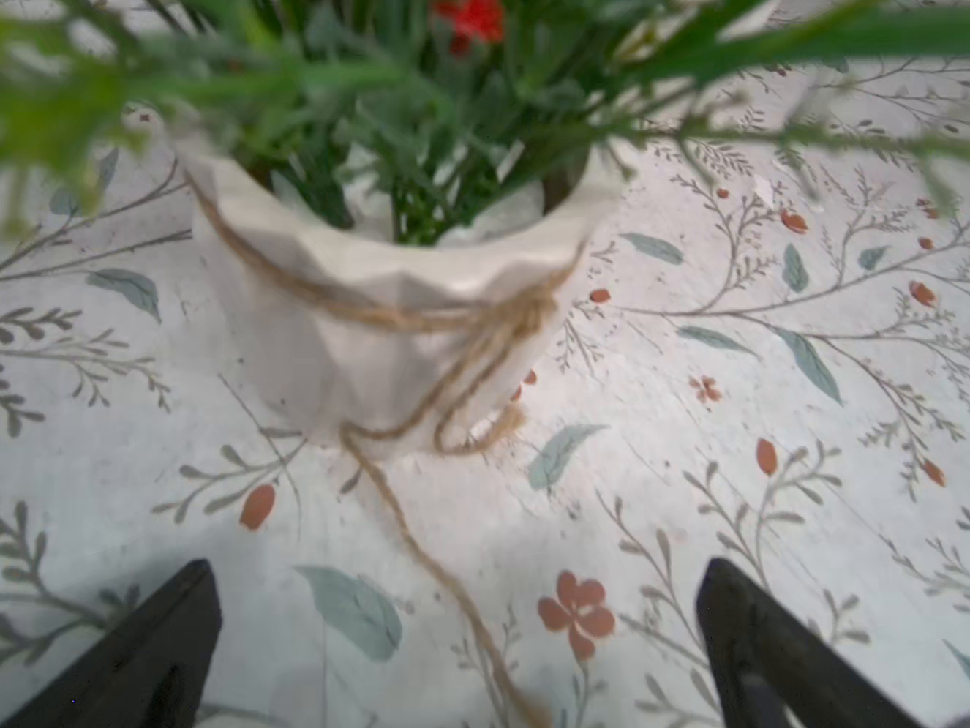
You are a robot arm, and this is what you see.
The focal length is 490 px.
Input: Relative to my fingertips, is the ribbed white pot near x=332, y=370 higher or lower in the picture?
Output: higher
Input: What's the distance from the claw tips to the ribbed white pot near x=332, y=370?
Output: 4.5 centimetres
